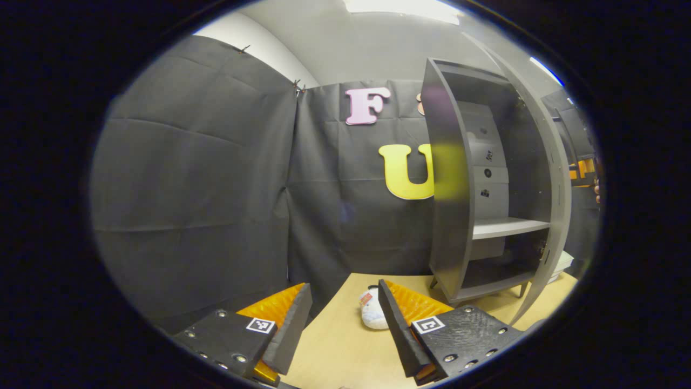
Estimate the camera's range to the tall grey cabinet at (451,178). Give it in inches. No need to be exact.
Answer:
19 inches
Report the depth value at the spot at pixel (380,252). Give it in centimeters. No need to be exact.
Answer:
91 centimeters
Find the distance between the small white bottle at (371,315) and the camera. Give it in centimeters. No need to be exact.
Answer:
41 centimeters
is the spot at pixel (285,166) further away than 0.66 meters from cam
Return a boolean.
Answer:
true
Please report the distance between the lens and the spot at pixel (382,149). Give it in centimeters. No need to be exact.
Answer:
94 centimeters
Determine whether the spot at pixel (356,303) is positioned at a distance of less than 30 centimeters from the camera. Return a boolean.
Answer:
false
